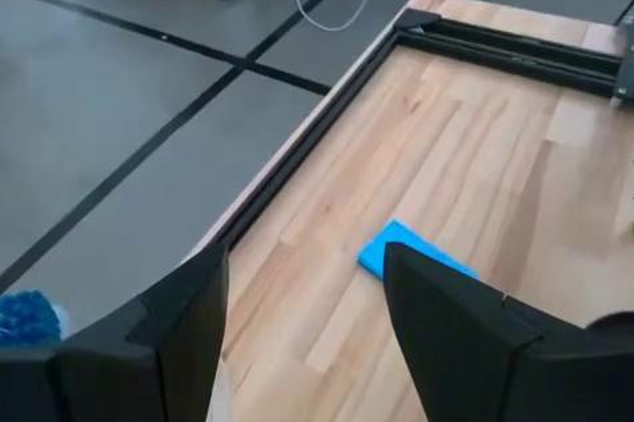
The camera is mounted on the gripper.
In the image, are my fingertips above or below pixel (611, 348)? Above
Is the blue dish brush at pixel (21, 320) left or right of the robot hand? Left
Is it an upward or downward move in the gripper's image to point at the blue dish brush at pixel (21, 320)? Down
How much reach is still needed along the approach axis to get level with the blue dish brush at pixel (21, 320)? 11 cm
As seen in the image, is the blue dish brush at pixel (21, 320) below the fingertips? Yes
